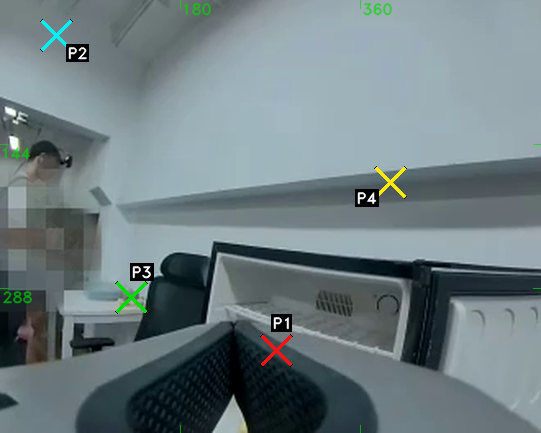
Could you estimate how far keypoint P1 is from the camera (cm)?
8.1

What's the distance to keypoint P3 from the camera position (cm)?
146.2

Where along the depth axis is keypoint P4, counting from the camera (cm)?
80.7

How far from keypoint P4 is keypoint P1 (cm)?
84.6

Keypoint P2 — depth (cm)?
149.4

